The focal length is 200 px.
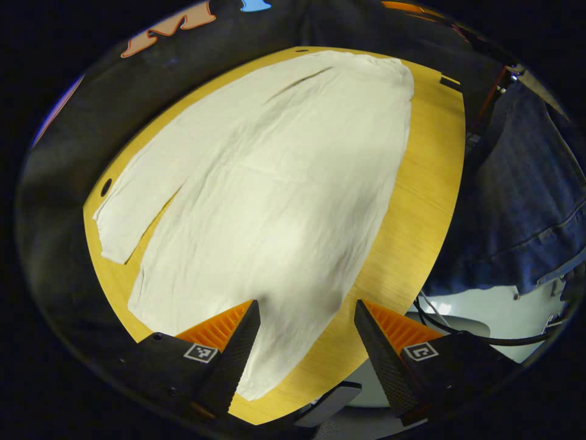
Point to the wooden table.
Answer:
(426,183)

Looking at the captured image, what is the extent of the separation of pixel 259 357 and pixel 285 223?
0.489 ft

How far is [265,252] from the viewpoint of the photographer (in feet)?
0.572

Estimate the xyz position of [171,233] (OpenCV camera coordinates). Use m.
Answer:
(-0.143, 0.017, 0.198)

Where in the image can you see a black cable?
(513, 341)

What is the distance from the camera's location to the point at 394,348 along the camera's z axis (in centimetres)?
6.8

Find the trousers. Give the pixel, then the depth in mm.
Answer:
(277, 202), 189 mm

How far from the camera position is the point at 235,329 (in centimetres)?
9.8

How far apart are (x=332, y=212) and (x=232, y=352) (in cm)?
14.9

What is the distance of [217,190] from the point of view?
0.673 ft

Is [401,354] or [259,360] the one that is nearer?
[401,354]

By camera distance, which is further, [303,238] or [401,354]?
[303,238]

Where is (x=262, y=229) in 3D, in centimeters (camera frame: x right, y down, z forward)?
(-2.9, 1.0, 18.2)

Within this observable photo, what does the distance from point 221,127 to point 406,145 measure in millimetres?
268

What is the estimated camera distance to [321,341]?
0.137 metres

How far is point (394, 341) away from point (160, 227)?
0.863 feet

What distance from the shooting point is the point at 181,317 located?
16.1 centimetres

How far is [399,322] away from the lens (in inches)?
3.57

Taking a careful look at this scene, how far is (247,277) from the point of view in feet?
0.552
